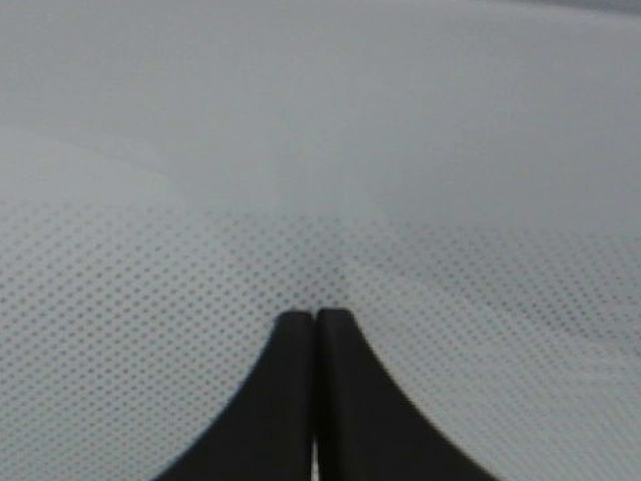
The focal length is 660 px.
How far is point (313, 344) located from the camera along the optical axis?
104 millimetres

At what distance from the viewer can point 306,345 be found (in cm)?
10.3

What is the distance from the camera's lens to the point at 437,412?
5.69 inches

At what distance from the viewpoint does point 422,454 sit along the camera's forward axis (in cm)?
7.6

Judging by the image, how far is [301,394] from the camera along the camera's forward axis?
0.295 feet

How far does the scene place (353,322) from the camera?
11.1 cm

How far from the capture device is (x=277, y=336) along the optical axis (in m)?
0.106

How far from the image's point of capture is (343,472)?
74mm
